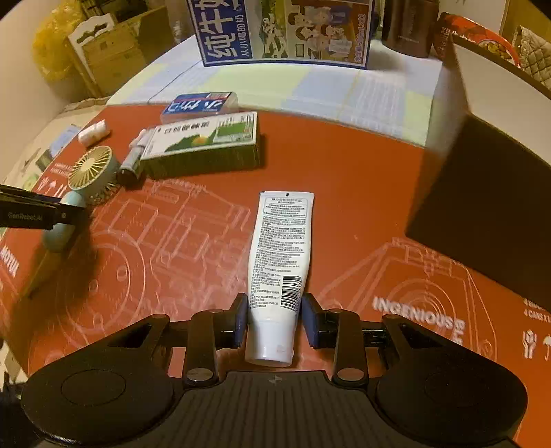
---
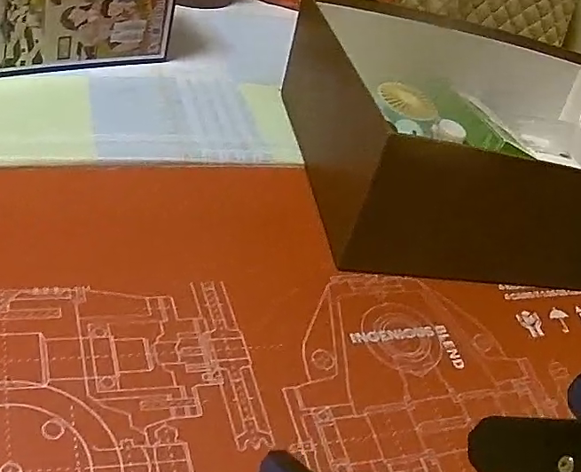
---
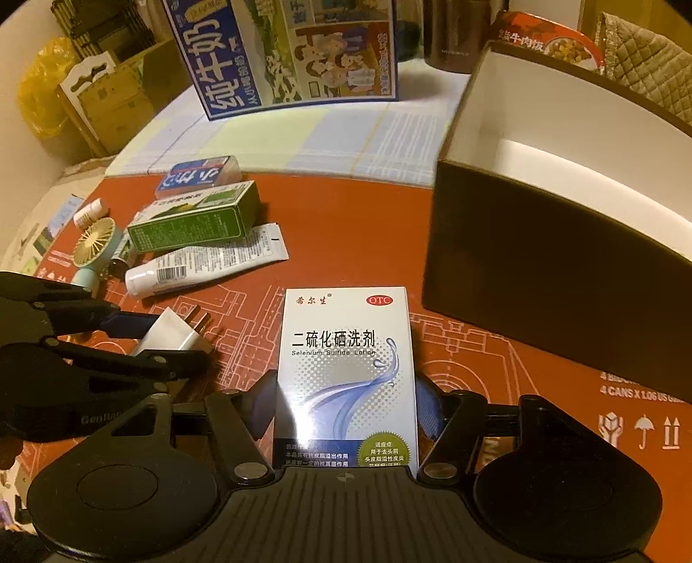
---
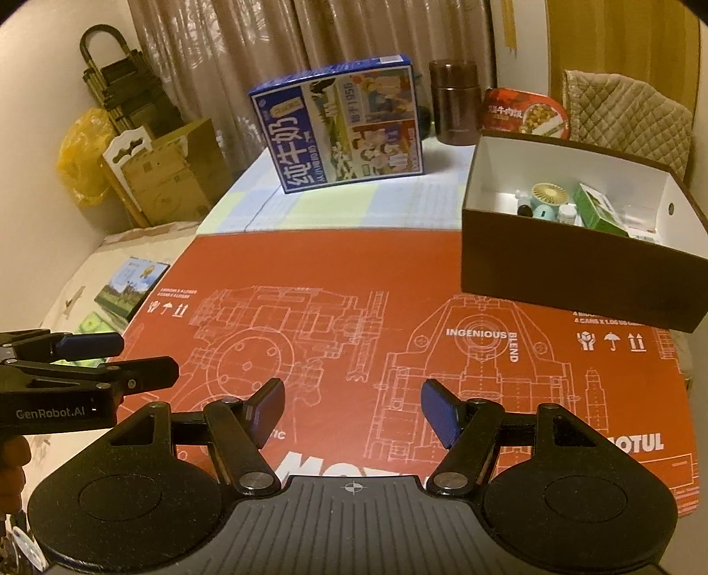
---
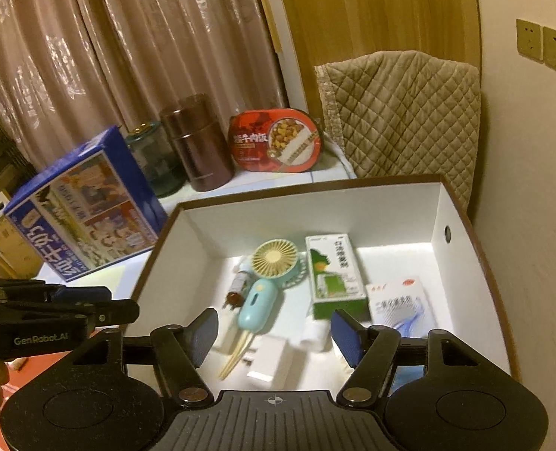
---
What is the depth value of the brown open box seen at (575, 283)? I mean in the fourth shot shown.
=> Approx. 29.8 centimetres
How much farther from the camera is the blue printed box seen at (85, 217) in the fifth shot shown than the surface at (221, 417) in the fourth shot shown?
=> 32.0 centimetres
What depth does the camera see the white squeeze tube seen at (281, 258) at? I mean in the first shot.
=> Approx. 15.5 centimetres
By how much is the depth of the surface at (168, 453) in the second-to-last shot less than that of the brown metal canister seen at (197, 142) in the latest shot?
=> 46.3 centimetres
